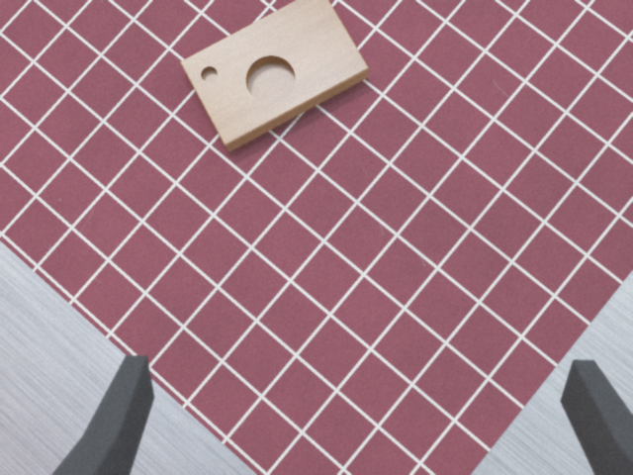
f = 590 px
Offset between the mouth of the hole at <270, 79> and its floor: 0.6 centimetres
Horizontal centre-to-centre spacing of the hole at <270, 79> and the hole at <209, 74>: 2.7 centimetres
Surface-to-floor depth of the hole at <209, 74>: 0.4 centimetres
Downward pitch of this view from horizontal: 82°
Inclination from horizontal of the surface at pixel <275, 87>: 0°
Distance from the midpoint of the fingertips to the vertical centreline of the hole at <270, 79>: 12.1 centimetres
